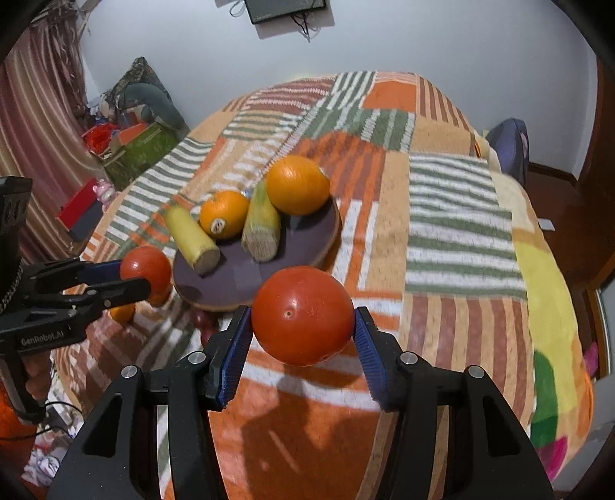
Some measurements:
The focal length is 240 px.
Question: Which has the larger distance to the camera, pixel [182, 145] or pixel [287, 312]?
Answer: Pixel [182, 145]

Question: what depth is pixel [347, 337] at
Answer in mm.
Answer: 102 millimetres

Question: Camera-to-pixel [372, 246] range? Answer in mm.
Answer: 215 millimetres

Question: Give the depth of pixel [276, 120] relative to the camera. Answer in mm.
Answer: 467 millimetres

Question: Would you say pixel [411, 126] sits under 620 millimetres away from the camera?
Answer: Yes

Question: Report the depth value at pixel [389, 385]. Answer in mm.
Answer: 65 millimetres

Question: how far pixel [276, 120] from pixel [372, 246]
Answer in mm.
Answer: 403 millimetres

